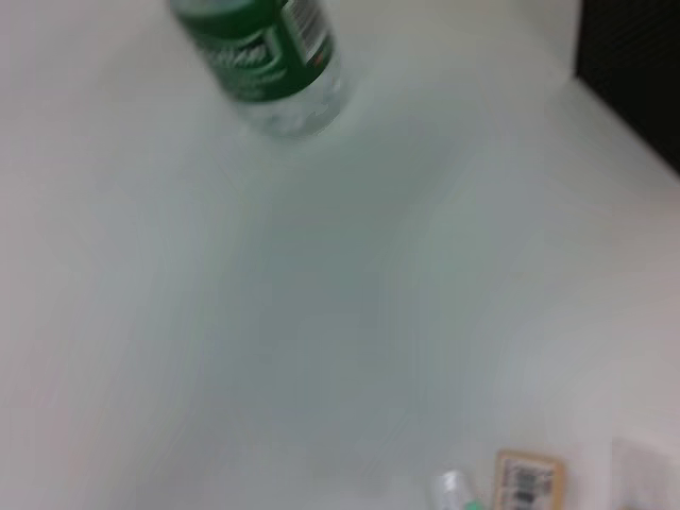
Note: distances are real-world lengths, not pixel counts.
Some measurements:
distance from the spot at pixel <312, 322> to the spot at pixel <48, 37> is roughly 25 centimeters
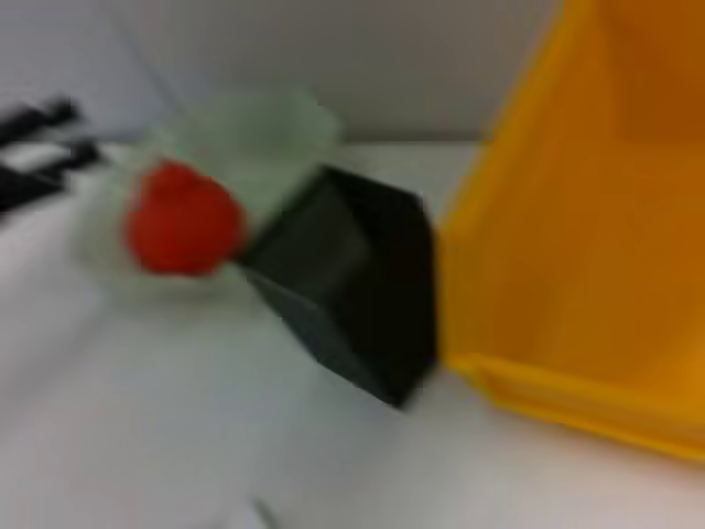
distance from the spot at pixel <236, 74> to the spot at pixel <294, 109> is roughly 6 centimeters
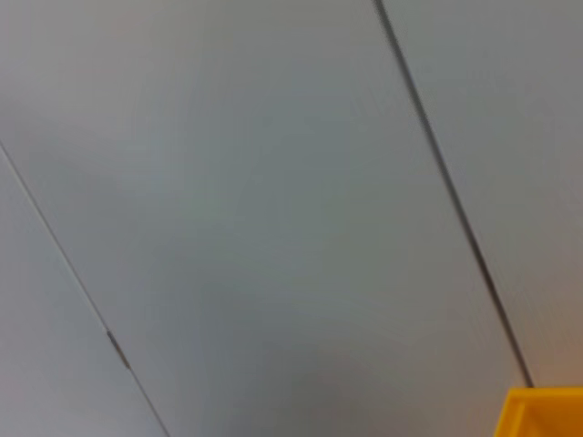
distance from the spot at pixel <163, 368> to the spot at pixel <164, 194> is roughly 20 centimeters
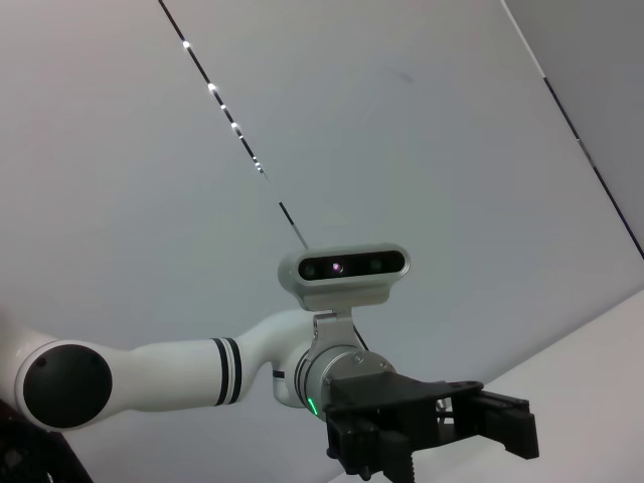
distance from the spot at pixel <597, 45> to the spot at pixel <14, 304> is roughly 75 centimeters
